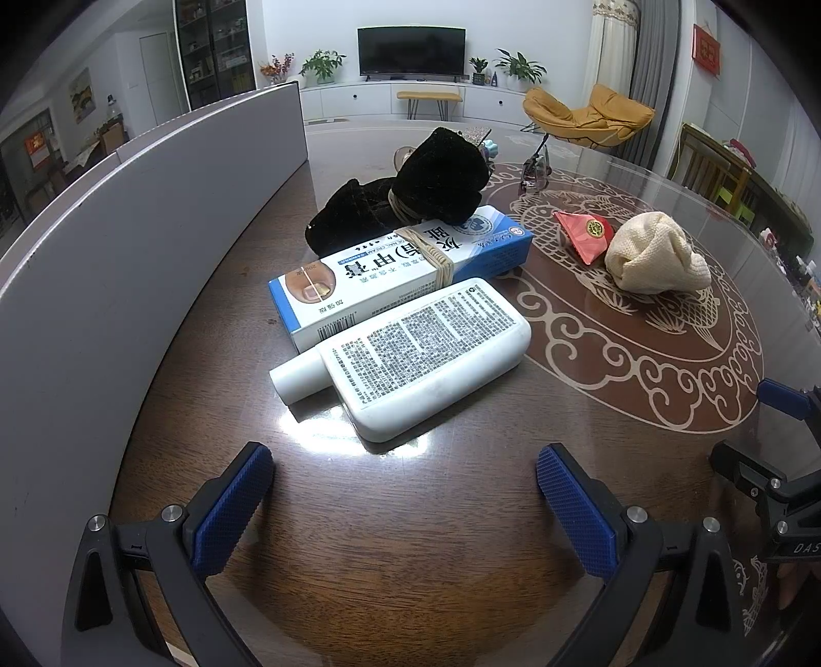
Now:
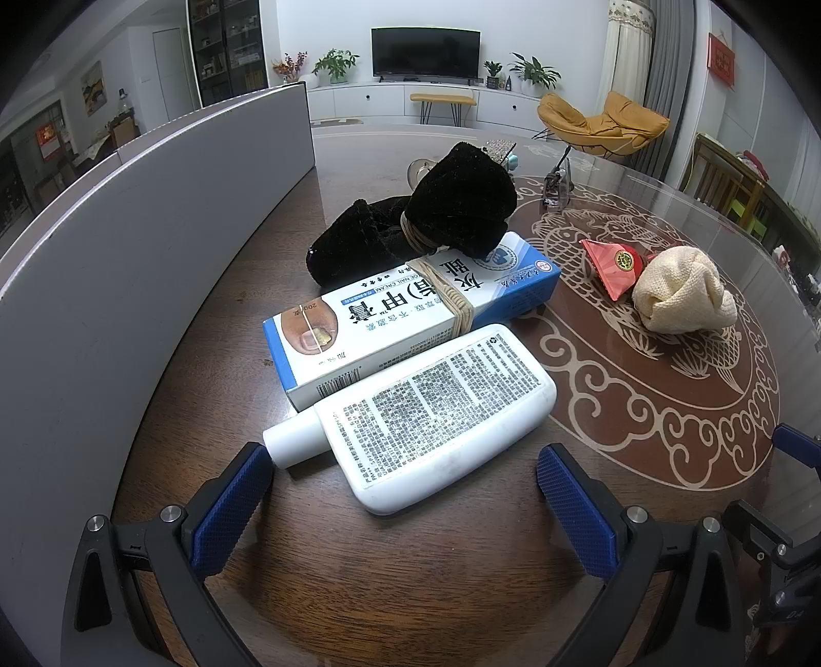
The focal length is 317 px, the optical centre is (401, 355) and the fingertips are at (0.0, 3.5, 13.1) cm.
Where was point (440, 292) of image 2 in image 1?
[423, 251]
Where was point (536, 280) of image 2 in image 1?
[509, 242]
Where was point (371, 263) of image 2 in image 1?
[363, 232]
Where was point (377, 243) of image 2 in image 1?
[368, 213]
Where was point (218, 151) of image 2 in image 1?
[218, 146]
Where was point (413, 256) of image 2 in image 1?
[400, 225]
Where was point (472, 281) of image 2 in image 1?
[452, 243]
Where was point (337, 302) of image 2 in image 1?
[334, 263]
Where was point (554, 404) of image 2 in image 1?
[529, 341]
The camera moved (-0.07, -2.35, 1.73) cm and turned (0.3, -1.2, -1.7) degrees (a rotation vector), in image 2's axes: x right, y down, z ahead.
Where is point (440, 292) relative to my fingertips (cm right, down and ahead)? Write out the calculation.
Same point in image 1: (423, 251)
Lens distortion: small
Corrected for the turn = (423, 251) rotated by (-0.3, 1.2, 1.7) degrees = (433, 253)
Parallax in y = 253 - 292 = -39 px
Pixels from centre = 253 - 355 = -102 px
Depth = (focal length * move down - pixels from centre * move ahead) / parallax = (317 * (-2.35) - (-102) * 1.73) / (-39) = (-744.95 - (-176.46)) / (-39) = -568.49 / (-39) = 14.6 cm
Right of the camera = (x - centre x) * depth / focal length = (440 - 401) * 14.6 / 317 = 1.8 cm
Down from the camera = (y - centre y) * depth / focal length = (292 - 355) * 14.6 / 317 = -2.9 cm
From the fingertips = (right, down, depth) - fingertips = (1.8, -2.9, 14.6) - (0.0, 3.5, 13.1) = (1.8, -6.4, 1.5) cm
If I closed now, would that point be between the fingertips? no
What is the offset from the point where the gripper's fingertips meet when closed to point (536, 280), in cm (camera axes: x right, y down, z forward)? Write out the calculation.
Same point in image 1: (509, 242)
Lens distortion: too large to triangulate
Depth ≈ 14.5 cm
Right of the camera ≈ 6.8 cm
Down from the camera ≈ -3.8 cm
From the fingertips = (right, down, depth) - fingertips = (6.8, -3.8, 14.5) - (0.0, 3.5, 13.1) = (6.8, -7.3, 1.4) cm
If I closed now, would that point be between the fingertips? no
